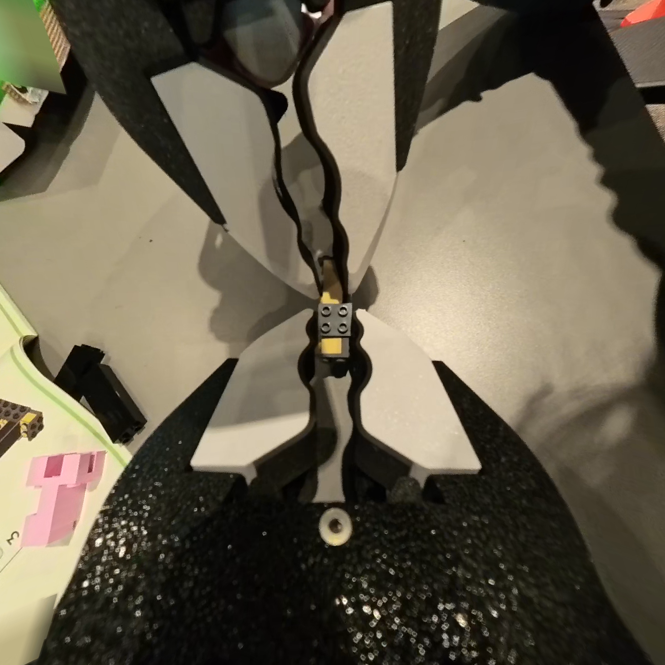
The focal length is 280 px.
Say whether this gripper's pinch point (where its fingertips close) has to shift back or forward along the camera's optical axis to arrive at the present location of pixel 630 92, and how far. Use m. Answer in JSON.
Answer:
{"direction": "forward", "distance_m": 0.027}

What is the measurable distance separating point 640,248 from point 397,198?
0.417ft

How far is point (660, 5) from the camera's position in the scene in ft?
3.10

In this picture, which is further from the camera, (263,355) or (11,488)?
(11,488)

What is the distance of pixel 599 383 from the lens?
125 millimetres

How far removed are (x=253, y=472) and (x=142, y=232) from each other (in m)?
0.21

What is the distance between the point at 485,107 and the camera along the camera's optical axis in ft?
0.62

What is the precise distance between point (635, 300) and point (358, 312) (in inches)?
5.25

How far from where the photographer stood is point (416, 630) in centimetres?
3.9

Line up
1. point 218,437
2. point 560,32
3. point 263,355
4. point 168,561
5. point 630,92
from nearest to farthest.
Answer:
point 168,561 < point 218,437 < point 263,355 < point 630,92 < point 560,32

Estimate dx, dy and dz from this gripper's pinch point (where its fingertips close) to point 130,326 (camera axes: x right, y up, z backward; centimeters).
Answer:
(-13.0, -0.5, -3.5)

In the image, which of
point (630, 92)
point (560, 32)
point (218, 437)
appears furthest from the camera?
point (560, 32)

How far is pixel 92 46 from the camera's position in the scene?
67mm

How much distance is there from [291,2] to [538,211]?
15.1 centimetres

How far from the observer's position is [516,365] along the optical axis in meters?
0.13

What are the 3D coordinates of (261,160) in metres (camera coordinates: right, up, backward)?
(-0.023, 0.055, -0.089)

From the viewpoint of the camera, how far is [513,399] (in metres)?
0.13

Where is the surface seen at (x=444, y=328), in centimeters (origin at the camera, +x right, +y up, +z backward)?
(5.8, 0.2, -14.5)

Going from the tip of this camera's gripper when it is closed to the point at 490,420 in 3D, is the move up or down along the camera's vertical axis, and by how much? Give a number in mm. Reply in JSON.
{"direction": "down", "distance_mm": 33}

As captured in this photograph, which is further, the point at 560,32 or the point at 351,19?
the point at 560,32

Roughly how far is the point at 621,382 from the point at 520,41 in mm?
246

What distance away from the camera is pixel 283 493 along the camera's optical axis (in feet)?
0.43

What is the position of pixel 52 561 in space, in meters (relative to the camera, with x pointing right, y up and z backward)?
(-0.138, -0.113, -0.138)

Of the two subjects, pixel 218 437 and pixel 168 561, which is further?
pixel 218 437

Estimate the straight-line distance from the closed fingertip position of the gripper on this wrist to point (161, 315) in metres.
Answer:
0.11

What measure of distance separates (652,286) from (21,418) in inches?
13.09

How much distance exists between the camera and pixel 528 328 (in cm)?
13.8
